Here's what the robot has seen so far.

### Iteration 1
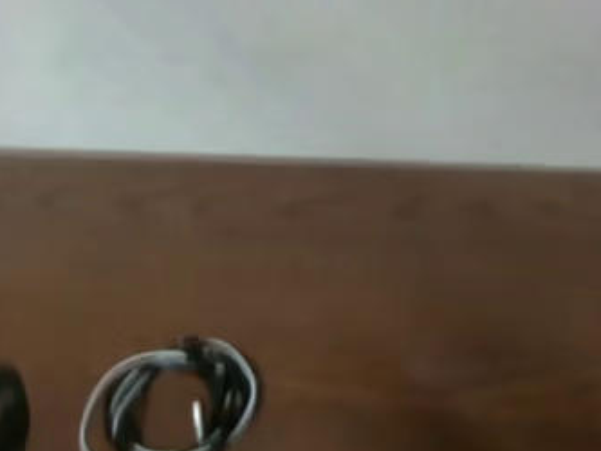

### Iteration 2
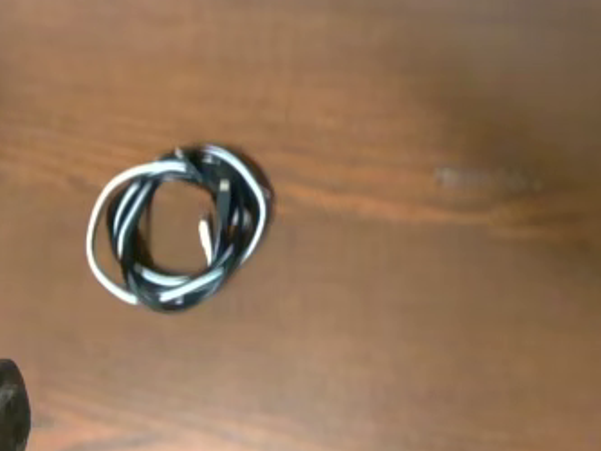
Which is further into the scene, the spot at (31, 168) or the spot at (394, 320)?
the spot at (31, 168)
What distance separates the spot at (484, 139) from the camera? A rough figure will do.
about 47 centimeters
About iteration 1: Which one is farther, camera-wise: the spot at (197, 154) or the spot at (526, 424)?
the spot at (197, 154)
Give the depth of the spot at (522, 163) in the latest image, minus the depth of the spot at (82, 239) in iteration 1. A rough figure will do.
-22 centimeters
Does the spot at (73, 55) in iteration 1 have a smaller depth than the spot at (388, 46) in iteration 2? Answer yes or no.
no
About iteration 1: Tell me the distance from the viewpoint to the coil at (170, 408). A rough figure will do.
about 51 centimeters
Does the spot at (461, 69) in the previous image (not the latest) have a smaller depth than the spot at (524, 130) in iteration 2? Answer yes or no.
no
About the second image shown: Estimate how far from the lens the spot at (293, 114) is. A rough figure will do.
about 49 centimeters
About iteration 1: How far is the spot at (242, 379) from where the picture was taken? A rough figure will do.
about 52 centimeters
